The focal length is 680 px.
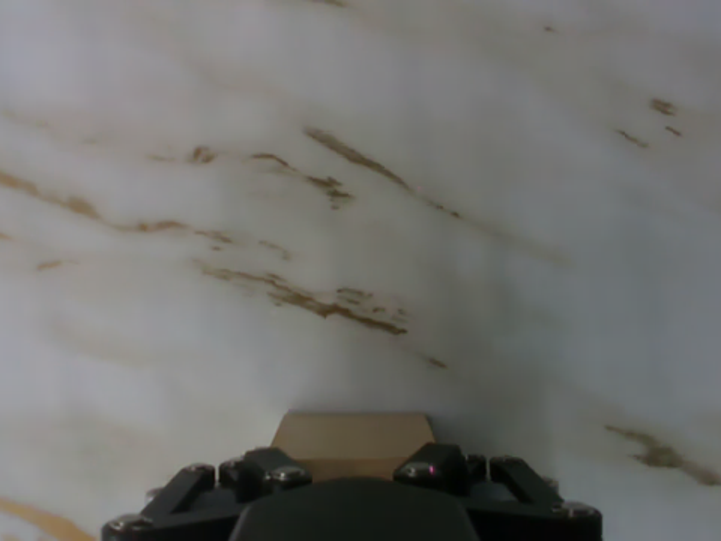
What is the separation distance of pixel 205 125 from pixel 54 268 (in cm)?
8.5

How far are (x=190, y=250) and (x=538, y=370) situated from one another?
151 millimetres

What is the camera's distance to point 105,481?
0.923 feet

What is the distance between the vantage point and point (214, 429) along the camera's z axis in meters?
0.280

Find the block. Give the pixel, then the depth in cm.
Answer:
[352, 438], 21.0 cm

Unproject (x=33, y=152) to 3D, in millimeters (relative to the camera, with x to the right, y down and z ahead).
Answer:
(-133, -48, 278)

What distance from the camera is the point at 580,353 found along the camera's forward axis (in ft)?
0.911

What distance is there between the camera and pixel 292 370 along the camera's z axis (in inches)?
10.99

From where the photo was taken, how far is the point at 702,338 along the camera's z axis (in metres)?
0.277

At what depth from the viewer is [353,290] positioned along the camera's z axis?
0.278 metres

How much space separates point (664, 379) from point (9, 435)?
26.9 cm

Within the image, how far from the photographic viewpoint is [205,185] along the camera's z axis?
278 millimetres

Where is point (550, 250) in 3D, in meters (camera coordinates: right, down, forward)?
(0.078, -0.008, 0.278)

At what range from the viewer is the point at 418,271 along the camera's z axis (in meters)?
0.278

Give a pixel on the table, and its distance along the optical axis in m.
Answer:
(482, 179), 0.278 m

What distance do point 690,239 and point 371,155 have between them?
0.441 ft
